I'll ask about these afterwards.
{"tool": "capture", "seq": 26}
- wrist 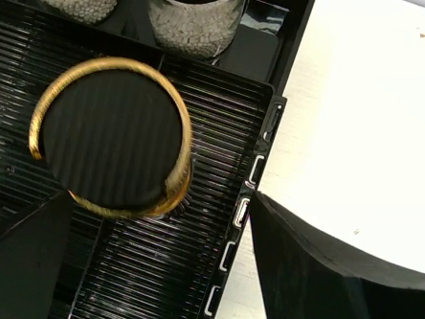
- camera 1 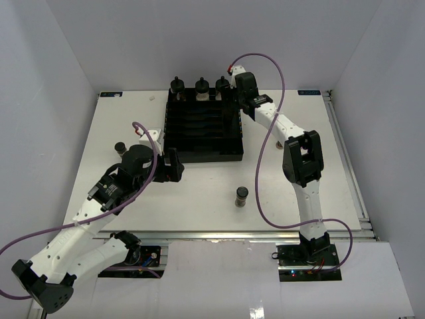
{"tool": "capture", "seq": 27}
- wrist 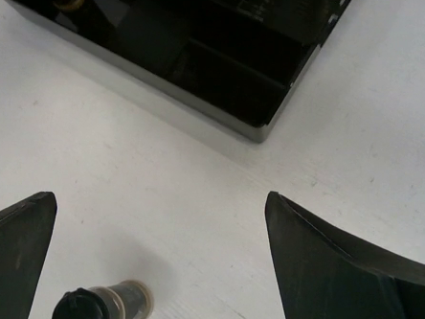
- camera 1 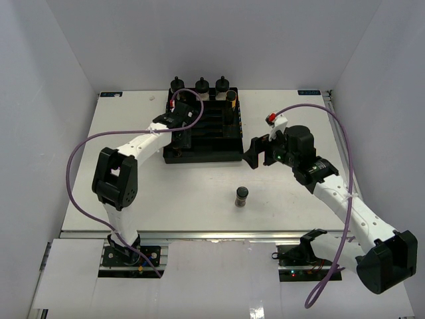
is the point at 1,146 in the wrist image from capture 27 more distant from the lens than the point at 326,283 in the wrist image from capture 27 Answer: Yes.
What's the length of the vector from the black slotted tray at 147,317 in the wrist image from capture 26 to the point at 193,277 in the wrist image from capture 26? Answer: 1.6 in.
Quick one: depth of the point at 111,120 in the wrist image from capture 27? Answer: 14.8 in.
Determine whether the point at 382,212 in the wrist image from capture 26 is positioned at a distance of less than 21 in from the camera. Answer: Yes.
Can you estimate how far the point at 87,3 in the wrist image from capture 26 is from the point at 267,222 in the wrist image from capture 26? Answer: 8.1 in.
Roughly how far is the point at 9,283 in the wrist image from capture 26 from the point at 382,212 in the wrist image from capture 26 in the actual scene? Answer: 10.2 in.
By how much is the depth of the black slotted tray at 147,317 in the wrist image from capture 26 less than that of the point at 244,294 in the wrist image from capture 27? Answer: 2.8 in.
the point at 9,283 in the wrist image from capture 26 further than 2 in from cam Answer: Yes.
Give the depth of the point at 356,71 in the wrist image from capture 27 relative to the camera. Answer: 13.9 in.
